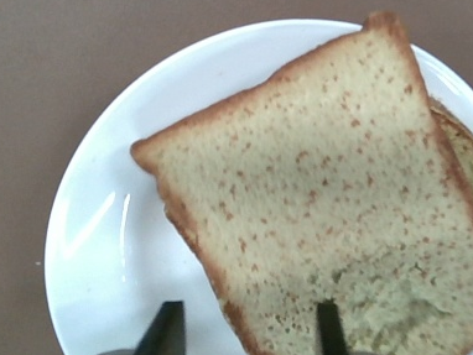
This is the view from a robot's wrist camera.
Q: How distant is the plate at (108, 229) from the gripper fingertips?
A: 8.4 centimetres
